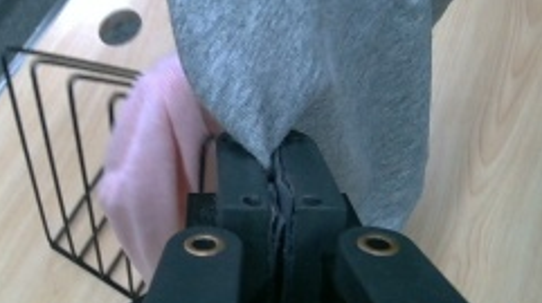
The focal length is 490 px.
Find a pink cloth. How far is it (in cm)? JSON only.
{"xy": [165, 129], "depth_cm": 24.1}
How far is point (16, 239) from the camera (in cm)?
44.9
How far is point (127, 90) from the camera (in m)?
0.495
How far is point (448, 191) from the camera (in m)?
0.386
